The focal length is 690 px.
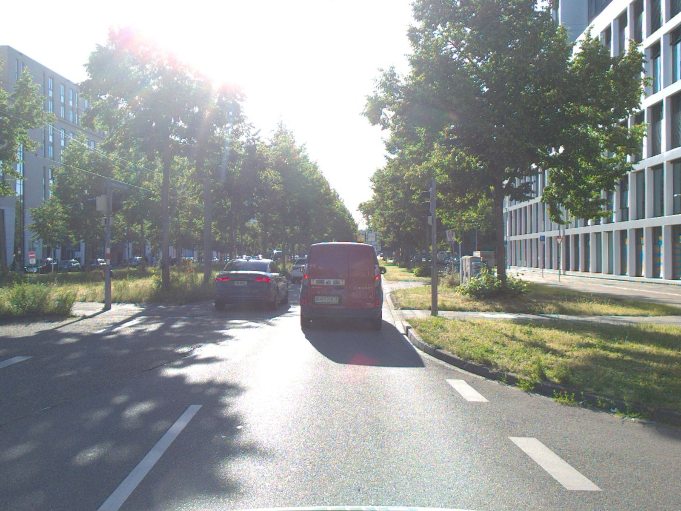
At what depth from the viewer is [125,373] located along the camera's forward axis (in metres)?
8.76

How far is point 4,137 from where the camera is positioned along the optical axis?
3274 centimetres

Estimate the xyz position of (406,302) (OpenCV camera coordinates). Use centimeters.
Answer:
(199, 135, 2075)

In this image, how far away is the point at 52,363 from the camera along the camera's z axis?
9395 millimetres

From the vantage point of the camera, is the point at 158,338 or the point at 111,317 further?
the point at 111,317

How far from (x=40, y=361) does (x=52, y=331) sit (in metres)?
3.74

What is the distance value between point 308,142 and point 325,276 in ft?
129

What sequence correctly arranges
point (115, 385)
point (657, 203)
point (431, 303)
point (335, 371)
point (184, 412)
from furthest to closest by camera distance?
point (657, 203) → point (431, 303) → point (335, 371) → point (115, 385) → point (184, 412)

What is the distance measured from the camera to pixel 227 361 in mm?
9876

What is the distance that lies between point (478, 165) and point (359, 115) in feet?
14.1

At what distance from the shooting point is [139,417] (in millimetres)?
6444

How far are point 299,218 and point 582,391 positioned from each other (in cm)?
5408

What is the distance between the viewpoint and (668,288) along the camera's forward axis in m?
33.7

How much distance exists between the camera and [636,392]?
7.47 metres

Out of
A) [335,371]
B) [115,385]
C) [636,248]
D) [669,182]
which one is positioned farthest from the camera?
[636,248]

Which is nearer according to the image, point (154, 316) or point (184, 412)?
point (184, 412)

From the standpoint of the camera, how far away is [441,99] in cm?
1942

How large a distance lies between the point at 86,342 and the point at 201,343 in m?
1.97

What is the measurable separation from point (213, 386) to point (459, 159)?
17.5 metres

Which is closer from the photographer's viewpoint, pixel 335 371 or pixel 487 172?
pixel 335 371

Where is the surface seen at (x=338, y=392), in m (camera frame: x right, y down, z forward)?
(-0.02, 1.49, 7.88)

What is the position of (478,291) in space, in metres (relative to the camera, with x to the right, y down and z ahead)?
(4.45, 1.12, 22.21)

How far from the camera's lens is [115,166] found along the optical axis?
43.4m
